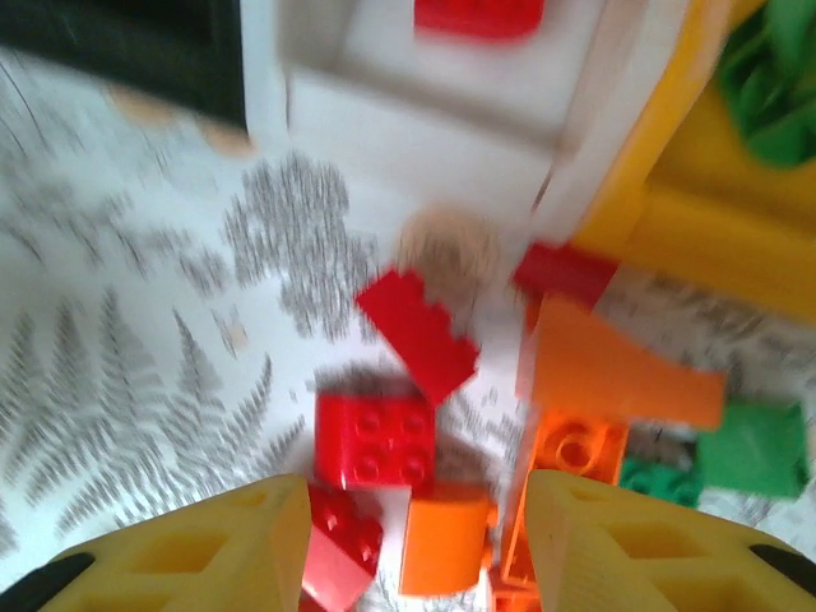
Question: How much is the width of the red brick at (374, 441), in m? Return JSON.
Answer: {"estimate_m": 0.032}

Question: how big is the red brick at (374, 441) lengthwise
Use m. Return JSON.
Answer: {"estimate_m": 0.047}

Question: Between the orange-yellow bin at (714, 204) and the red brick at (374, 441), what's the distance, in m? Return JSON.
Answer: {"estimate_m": 0.139}

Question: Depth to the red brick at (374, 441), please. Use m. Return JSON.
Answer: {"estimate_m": 0.179}

